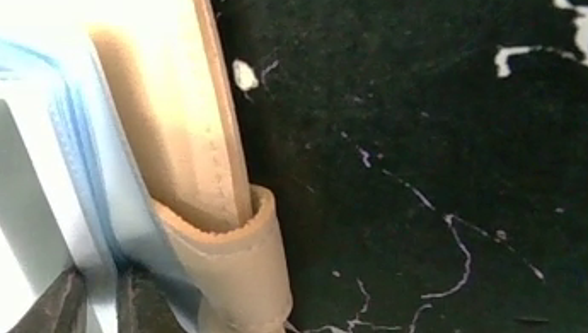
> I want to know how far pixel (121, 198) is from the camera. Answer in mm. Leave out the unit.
120
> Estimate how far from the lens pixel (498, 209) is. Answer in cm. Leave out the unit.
10.3
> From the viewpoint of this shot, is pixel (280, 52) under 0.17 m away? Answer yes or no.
yes
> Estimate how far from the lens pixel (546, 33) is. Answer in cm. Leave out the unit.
8.6
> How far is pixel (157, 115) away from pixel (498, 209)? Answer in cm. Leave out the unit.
4.8
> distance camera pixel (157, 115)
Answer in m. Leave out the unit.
0.109
